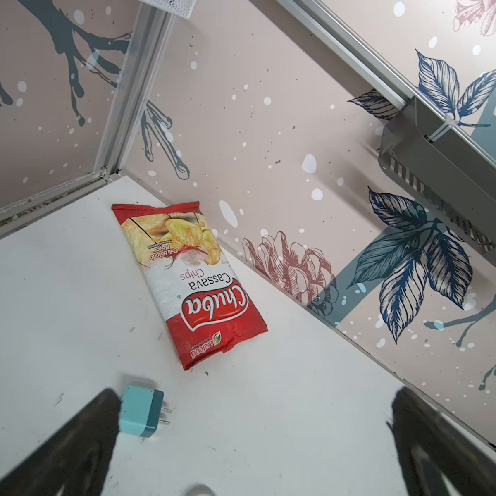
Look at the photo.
* **the teal plug located at (138, 419) depth along approach from the gripper tips:** 12.8 centimeters
* **finger alignment to the teal plug located at (138, 419):** left 12.2 centimeters; down 20.6 centimeters
* **the red chips bag located at (210, 314) left/right from fingers:** left 6.3 centimeters
* **tool tip to the red chips bag located at (210, 314) along axis:** 27.9 centimeters
